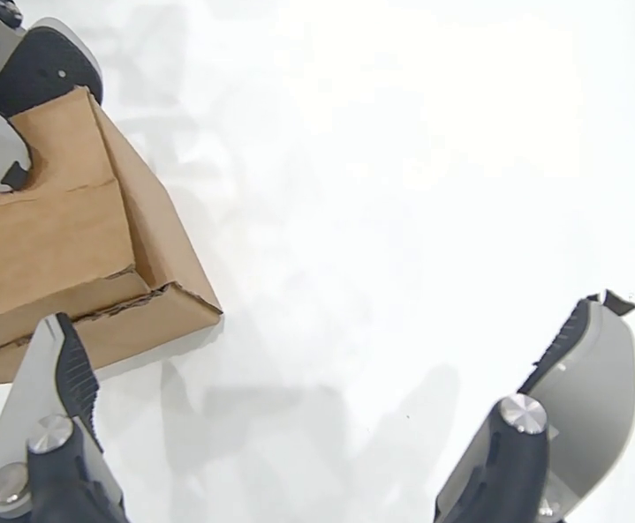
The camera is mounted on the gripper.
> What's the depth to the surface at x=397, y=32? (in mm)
251 millimeters
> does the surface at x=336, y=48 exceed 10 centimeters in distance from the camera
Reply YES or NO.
YES
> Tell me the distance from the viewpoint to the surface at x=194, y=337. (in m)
0.208 meters
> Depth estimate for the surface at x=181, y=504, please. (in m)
0.190 meters
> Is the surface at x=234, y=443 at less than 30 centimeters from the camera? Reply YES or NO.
YES
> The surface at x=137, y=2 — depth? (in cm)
25.2 centimeters
